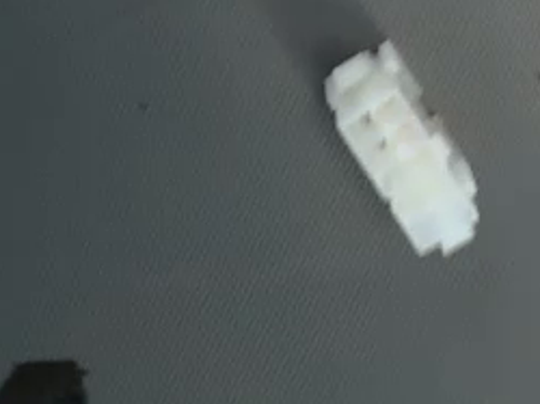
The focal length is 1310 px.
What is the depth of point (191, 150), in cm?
20.2
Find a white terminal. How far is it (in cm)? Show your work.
Pixel: (400, 152)
Edge pixels: (347, 59), (464, 245)
Apparent size = sqrt((464 - 347)^2 + (245 - 59)^2) = 220 px
Physical size: about 3.2 cm
Depth = focal length * physical size / apparent size = 1310 * 3.2 / 220 = 19.1 cm
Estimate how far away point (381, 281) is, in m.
0.21
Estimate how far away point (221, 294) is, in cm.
20.8
